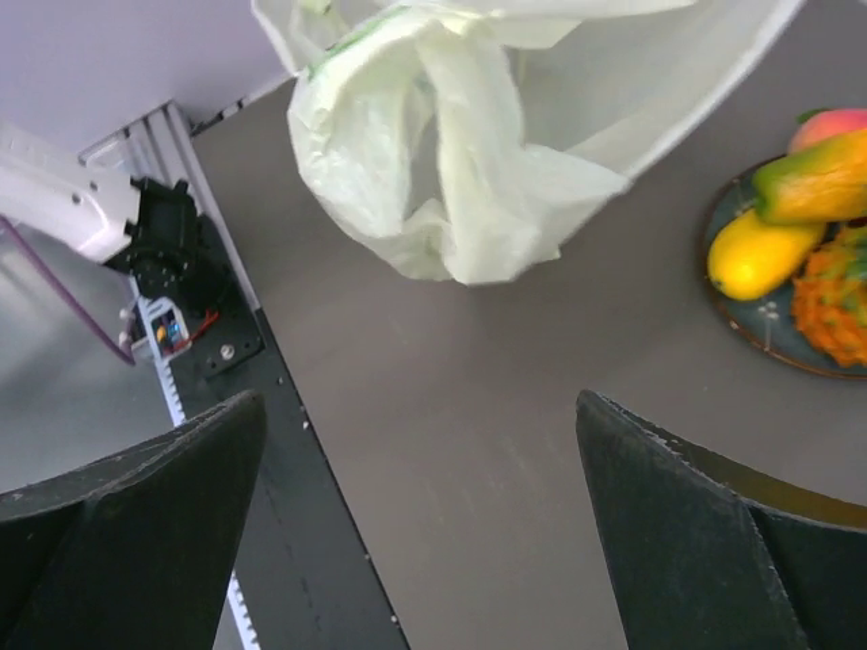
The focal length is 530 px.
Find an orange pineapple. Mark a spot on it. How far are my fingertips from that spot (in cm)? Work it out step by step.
Where the fingertips would meet: pixel (420, 401), depth: about 14.9 cm
Orange pineapple: pixel (829, 304), depth: about 36.5 cm
Ahead = object depth - fingertip depth = 36.5 - 14.9 = 21.6 cm
Right of the fingertips: about 28.0 cm
Down from the fingertips: about -3.8 cm
Distance = sqrt(ahead^2 + right^2 + down^2) = sqrt(21.6^2 + 28.0^2 + (-3.8)^2) = 35.6 cm
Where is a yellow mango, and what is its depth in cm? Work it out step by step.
Pixel: (753, 256)
Edge pixels: (734, 219), (791, 276)
Size in the image = sqrt((791 - 734)^2 + (276 - 219)^2) = 81 px
True size: about 6.1 cm
Depth = focal length * true size / size in the image = 530 * 6.1 / 81 = 39.9 cm
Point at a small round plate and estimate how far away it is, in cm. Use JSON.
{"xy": [763, 321], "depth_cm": 43.8}
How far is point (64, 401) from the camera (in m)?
0.575
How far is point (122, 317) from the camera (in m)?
0.591
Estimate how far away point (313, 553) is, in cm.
46.0
